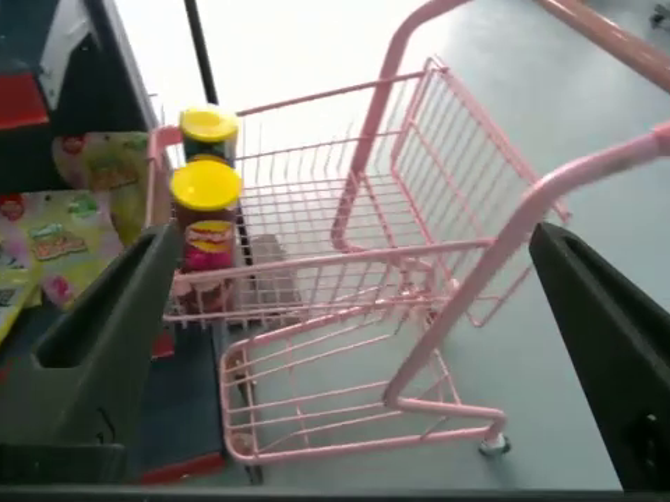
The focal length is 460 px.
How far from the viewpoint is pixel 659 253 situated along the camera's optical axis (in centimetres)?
161.7

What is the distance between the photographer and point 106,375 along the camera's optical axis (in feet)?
0.257

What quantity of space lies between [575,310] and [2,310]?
0.800 meters

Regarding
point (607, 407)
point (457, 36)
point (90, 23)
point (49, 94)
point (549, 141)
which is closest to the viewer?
point (607, 407)

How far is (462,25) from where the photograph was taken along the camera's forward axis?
278.8cm

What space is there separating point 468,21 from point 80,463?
322.1 cm

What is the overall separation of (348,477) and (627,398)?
114.2cm

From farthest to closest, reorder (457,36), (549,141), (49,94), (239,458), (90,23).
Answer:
(457,36), (549,141), (239,458), (90,23), (49,94)

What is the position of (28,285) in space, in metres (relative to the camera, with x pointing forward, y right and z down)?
(0.704, -0.486, 0.054)

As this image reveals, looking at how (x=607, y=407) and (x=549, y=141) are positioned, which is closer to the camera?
(x=607, y=407)

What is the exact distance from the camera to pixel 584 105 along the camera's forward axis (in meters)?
2.279

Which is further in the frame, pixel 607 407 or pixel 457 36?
pixel 457 36

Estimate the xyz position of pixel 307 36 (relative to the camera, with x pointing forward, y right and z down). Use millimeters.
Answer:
(2625, -158, -1238)

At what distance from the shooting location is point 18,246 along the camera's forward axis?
0.614 metres

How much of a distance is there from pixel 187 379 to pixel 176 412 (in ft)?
0.238

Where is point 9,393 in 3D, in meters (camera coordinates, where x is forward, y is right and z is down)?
(0.068, -0.050, 0.022)

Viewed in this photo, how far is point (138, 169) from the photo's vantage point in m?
0.708

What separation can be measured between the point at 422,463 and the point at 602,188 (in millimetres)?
1303

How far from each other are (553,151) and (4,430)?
7.491 ft

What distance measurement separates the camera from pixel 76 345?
83 mm

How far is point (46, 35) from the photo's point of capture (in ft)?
1.335

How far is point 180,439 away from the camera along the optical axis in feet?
3.079
